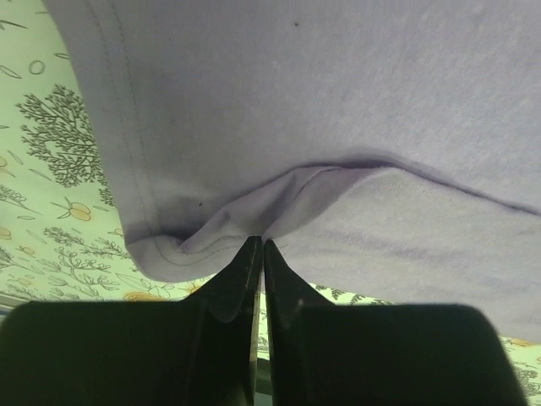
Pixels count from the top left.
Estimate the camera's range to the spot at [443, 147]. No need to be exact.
The camera is 12 centimeters from the spot at [443, 147].
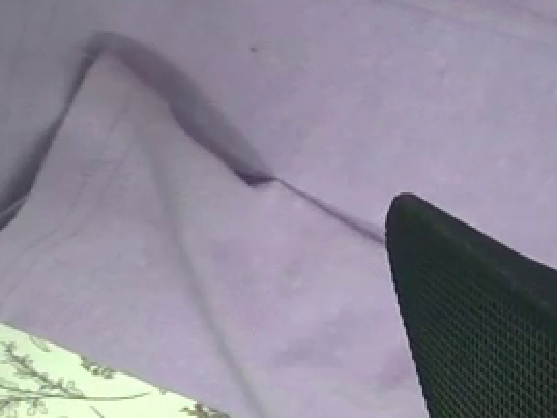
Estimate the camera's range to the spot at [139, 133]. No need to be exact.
The camera is 22 centimeters from the spot at [139, 133].
